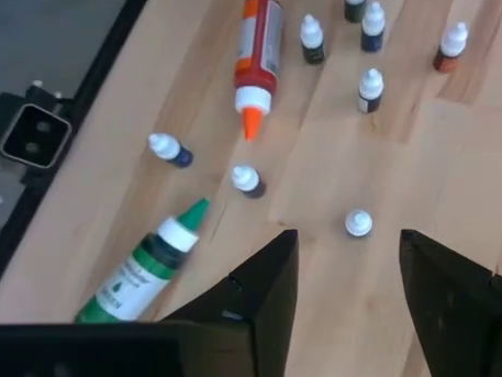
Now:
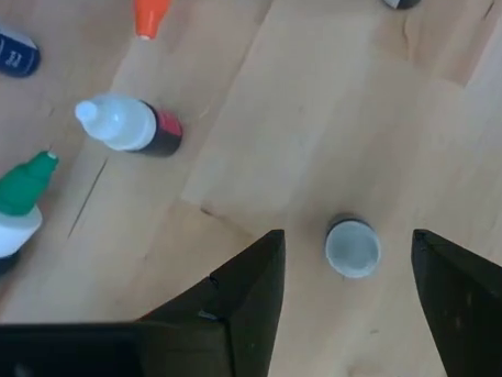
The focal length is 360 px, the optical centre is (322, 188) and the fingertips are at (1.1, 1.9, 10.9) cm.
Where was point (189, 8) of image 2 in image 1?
[266, 124]
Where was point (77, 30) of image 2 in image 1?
[210, 141]
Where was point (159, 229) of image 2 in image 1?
[257, 235]
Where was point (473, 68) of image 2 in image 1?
[410, 135]
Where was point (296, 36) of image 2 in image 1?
[318, 132]
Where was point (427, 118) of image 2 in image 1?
[390, 162]
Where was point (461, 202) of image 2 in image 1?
[415, 204]
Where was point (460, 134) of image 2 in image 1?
[408, 168]
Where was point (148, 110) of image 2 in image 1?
[255, 171]
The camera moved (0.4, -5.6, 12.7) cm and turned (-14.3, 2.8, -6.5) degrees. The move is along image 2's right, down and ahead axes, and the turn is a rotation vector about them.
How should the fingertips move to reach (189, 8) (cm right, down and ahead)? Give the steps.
Match in image 1: (266, 124)
Lens distortion: small
Corrected for the turn = (266, 124) rotated by (14.3, -2.8, 6.5) degrees = (256, 16)
Shift in x = 256 - 189 = 67 px
Pixels from centre = 256 - 322 = -66 px
Depth = (focal length × move right - pixels from centre × move ahead) / shift = (360 × 0.4 - (-66) × 12.7) / 67 = (144 - (-838.2)) / 67 = 982.2 / 67 = 14.7 cm
Right of the camera ≈ -5.5 cm
Down from the camera ≈ -7.5 cm
Offset = (right, down, depth) - fingertips = (-5.5, -7.5, 14.7) - (1.1, 1.9, 10.9) = (-6.6, -9.4, 3.8) cm
If I closed now, would that point be between the fingertips? no
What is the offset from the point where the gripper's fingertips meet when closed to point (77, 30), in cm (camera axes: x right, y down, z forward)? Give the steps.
Match in image 1: (210, 141)
Lens distortion: small
Corrected for the turn = (210, 141) rotated by (14.3, -2.8, 6.5) degrees = (193, 28)
Shift in x = 193 - 77 = 116 px
Pixels from centre = 193 - 322 = -129 px
Depth = (focal length × move right - pixels from centre × move ahead) / shift = (360 × 0.4 - (-129) × 12.7) / 116 = (144 - (-1638.3)) / 116 = 1782.3 / 116 = 15.4 cm
Right of the camera ≈ -10.7 cm
Down from the camera ≈ -6.8 cm
Offset = (right, down, depth) - fingertips = (-10.7, -6.8, 15.4) - (1.1, 1.9, 10.9) = (-11.8, -8.7, 4.5) cm
If I closed now, would that point be between the fingertips? no
